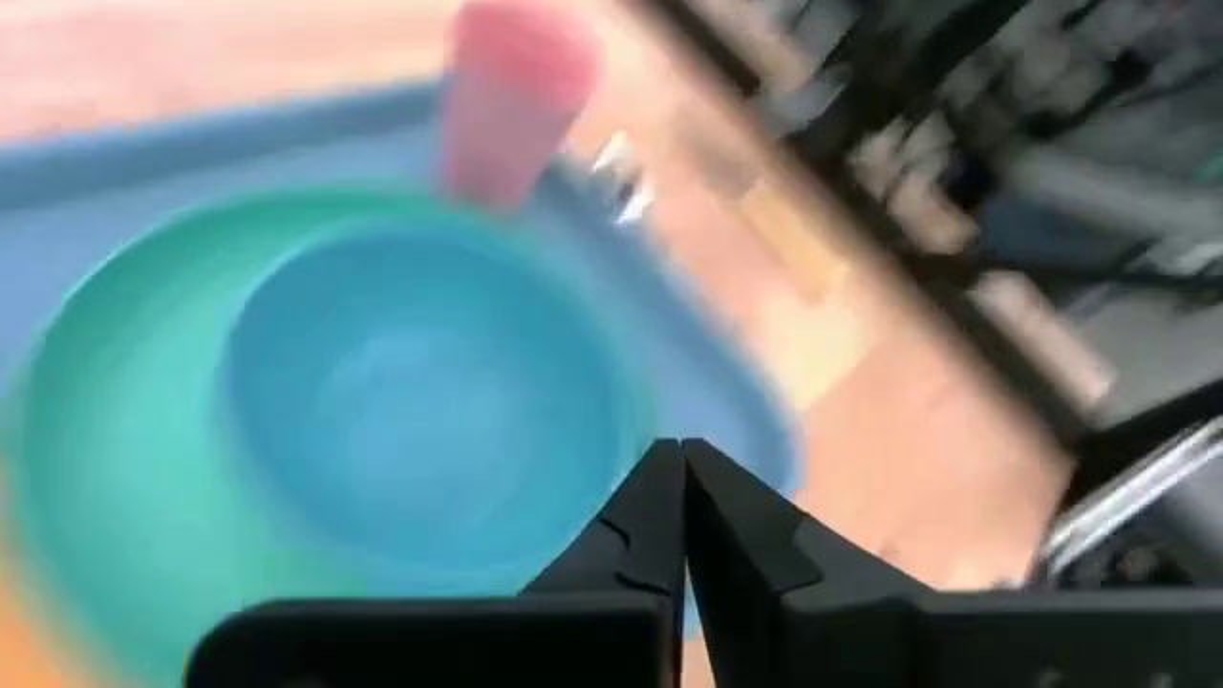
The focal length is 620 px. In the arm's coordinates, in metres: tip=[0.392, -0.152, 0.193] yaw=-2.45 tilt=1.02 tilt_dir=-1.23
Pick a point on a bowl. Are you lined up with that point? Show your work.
Bowl: pixel (400, 400)
Going straight down, the gripper lands at: (414, 623)
Offset right in the picture ≈ -0.026 m
Offset up in the picture ≈ 0.086 m
Picture right, in the arm's axes = (cos(yaw), sin(yaw)) = (cos(-2.45), sin(-2.45)) = (-0.770, -0.638)
Picture up, in the arm's axes = (-sin(yaw), cos(yaw)) = (0.638, -0.770)
Move = offset right × picture right + offset up × picture up = -0.026 × (-0.770, -0.638) + 0.086 × (0.638, -0.770) = (0.075, -0.050) m
Goal = tip + move = (0.392, -0.152) + (0.075, -0.050) = (0.467, -0.202) m
Distance to move = √(0.075² + (-0.050)²) = 0.090 m
Lined up (within 0.02 m)? 0.090 ≥ 0.02, so no
